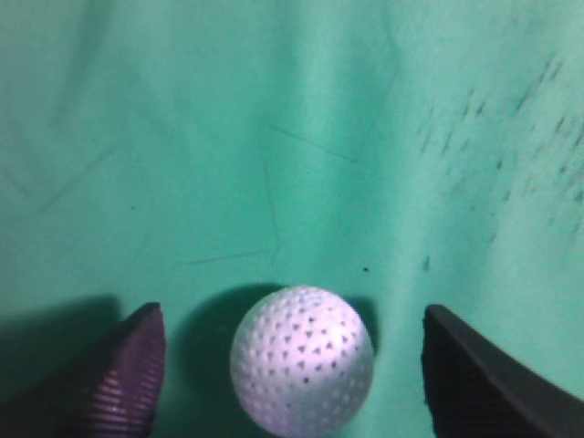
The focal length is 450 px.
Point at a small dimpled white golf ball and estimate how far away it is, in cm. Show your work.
Position in the image: (303, 349)
Edges: (231, 361), (372, 361)
Size in the image = 372 - 231 = 141 px
Physical size ≈ 3.9 cm
Depth = focal length * physical size / size in the image = 450 * 3.9 / 141 = 12.4 cm
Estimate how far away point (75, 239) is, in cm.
14.7
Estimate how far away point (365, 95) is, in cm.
14.5
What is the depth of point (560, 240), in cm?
15.1
